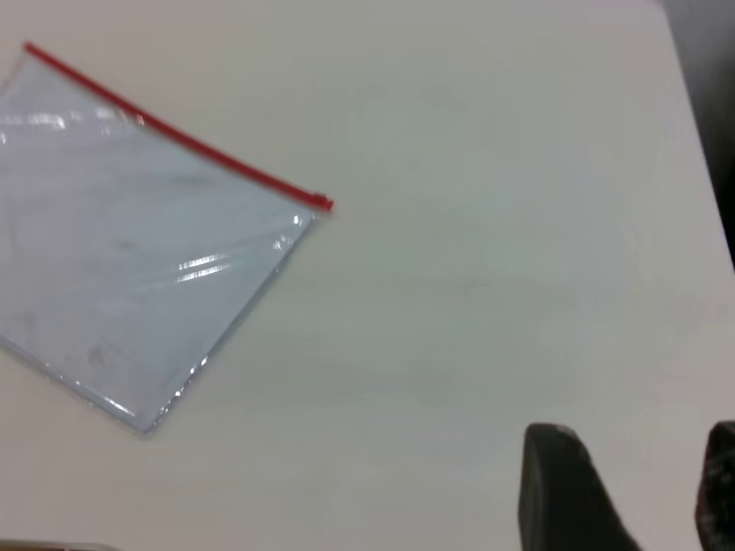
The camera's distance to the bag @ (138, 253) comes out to 0.525 meters.
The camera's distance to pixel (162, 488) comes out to 0.436 meters.
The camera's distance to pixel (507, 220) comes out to 0.538 meters.
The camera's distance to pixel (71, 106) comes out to 0.602 meters.
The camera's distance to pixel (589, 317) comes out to 0.497 meters.
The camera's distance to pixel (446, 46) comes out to 0.637 meters.
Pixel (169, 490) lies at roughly 0.435 meters from the camera.
